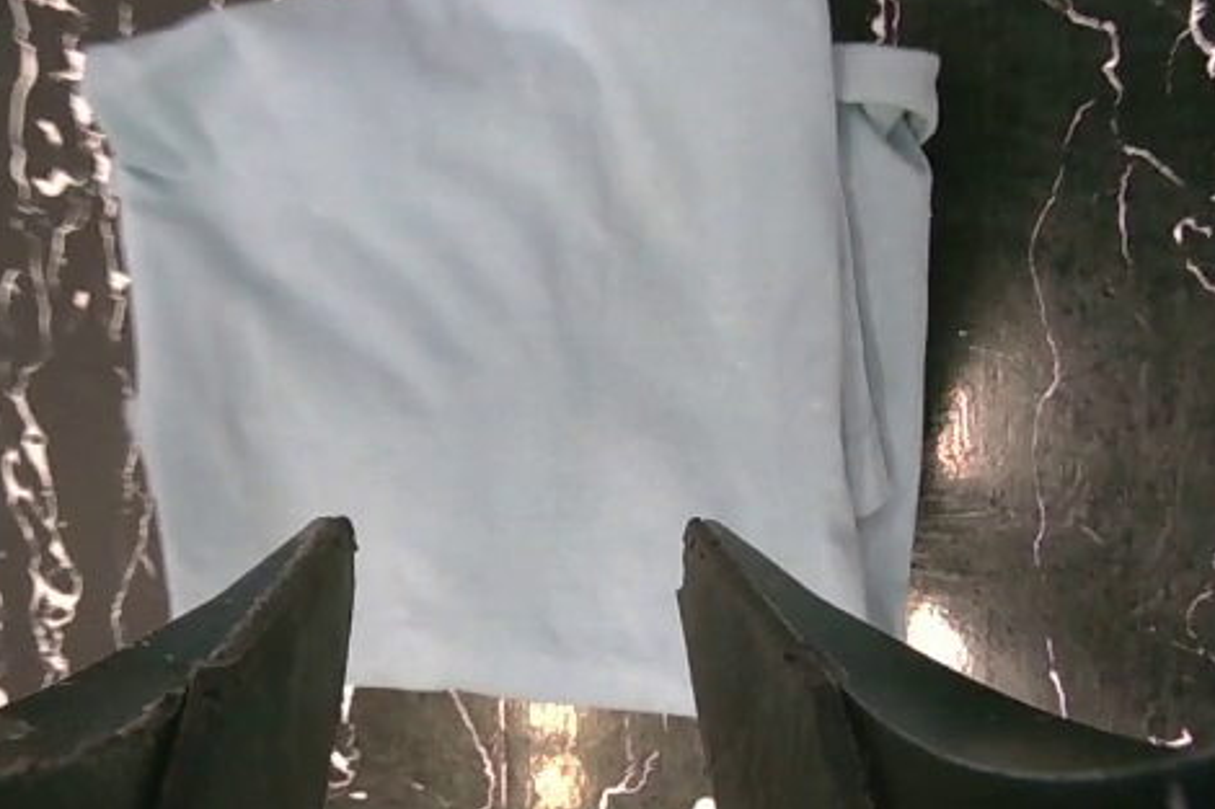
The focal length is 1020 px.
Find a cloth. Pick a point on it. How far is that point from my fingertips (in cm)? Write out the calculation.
Where the fingertips would meet: pixel (512, 546), depth ≈ 14.9 cm
Cloth: pixel (505, 249), depth ≈ 31.1 cm
Forward = object depth - fingertip depth = 31.1 - 14.9 = 16.2 cm
Right of the fingertips ≈ -0.4 cm
Down from the fingertips ≈ -7.0 cm
Total distance = √(forward² + right² + down²) = √(16.2² + (-0.4)² + (-7.0)²) = 17.7 cm
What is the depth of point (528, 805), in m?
0.36
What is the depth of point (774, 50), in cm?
27.7
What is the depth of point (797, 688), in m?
0.09
